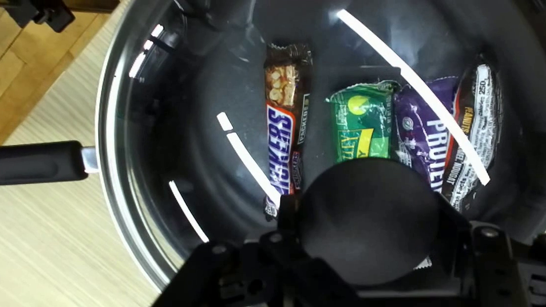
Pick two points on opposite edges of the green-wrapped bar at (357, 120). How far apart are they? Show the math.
True size ≈ 4.0 cm
Edge pixels: (334, 123), (393, 118)
Size in the image = √((393 − 334)² + (123 − 118)²) = 59 px
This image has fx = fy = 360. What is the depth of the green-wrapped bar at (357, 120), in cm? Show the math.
Distance = focal length × true size / size in the image = 360 × 4.0 / 59 = 24.4 cm
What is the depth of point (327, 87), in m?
0.267
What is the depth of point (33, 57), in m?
0.980
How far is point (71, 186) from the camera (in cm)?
31.6
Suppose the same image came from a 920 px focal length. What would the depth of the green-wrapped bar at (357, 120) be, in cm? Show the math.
Distance = focal length × true size / size in the image = 920 × 4.0 / 59 = 62.4 cm
